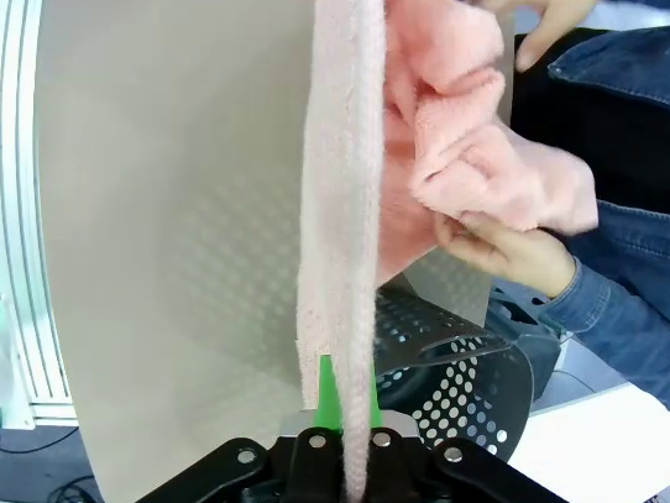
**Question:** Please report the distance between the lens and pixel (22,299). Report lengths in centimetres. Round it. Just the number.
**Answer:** 58

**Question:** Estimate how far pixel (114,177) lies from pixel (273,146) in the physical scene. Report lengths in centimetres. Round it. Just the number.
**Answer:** 18

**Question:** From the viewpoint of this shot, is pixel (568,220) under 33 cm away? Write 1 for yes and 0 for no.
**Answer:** 0

